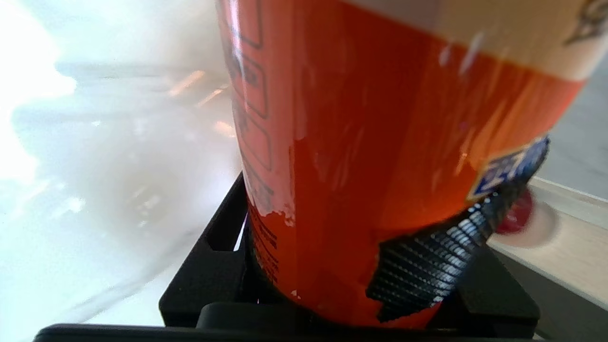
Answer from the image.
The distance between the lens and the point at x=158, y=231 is 36.7cm.
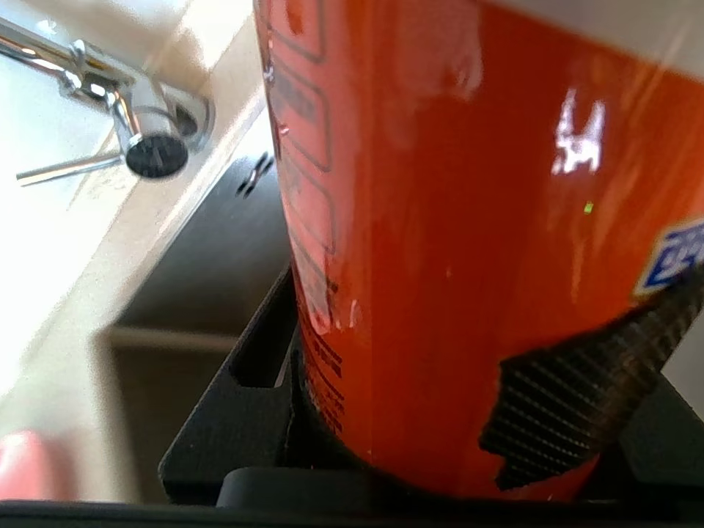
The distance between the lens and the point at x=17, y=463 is 50.9cm.
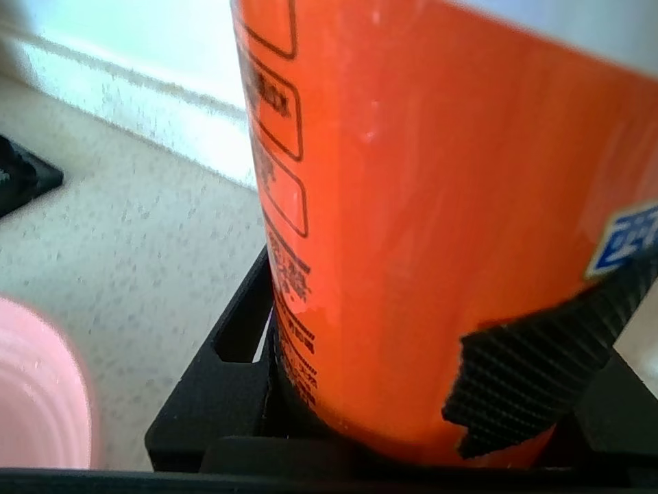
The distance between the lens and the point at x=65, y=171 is 30.1cm.
